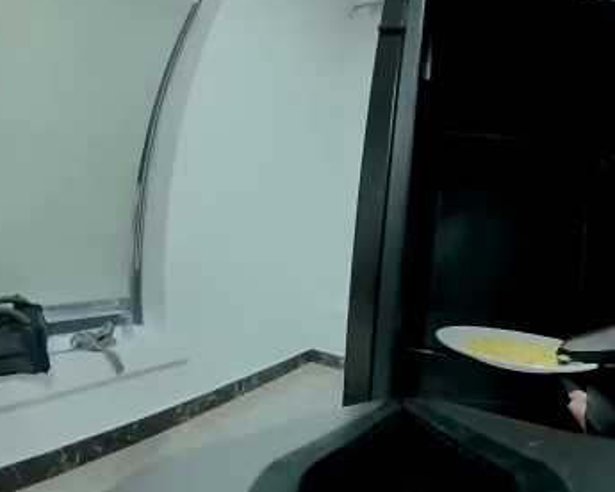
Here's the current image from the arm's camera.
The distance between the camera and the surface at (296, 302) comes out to 1.6 m.
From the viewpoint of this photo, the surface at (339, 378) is 1.5 m away.
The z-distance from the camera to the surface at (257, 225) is 1.4 m.
